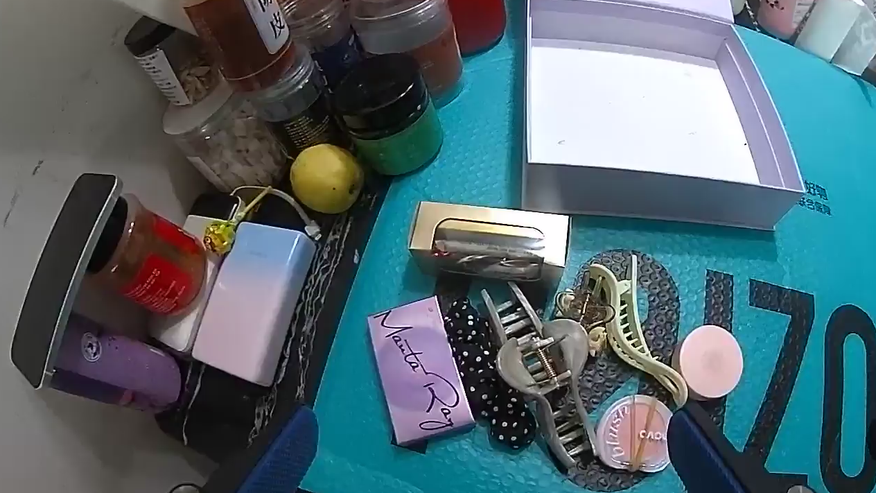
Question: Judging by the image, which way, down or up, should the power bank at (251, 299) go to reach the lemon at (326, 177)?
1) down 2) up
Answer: 2

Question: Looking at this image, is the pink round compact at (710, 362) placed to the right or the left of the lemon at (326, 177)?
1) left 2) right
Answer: 2

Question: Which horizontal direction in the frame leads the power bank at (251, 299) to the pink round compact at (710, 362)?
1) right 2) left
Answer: 1

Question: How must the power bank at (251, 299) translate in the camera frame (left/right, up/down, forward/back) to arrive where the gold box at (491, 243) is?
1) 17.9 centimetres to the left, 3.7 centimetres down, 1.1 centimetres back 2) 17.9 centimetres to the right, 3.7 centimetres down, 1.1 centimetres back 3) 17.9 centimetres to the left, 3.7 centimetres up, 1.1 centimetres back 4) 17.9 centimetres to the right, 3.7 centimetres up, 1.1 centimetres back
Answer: 4

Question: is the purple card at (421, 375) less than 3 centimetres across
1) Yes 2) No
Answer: 2

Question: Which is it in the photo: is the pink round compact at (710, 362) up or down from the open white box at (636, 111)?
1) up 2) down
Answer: 2

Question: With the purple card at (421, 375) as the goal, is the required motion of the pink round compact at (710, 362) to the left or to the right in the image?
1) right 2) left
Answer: 2

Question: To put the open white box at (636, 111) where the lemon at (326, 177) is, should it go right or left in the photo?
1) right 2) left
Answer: 2

